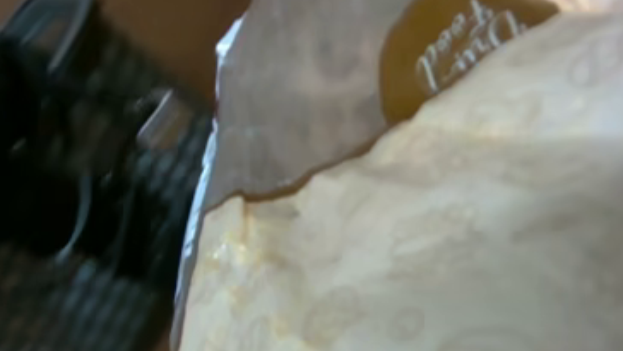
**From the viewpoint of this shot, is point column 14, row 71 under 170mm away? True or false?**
False.

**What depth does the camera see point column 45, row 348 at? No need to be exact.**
Approx. 588mm.

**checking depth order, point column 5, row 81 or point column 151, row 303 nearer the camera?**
Point column 5, row 81.

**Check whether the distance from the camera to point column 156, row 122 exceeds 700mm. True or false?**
False.

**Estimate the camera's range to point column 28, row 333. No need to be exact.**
Approx. 568mm.

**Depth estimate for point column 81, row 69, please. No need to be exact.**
Approx. 545mm.

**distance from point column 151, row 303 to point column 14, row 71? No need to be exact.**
Approx. 394mm.

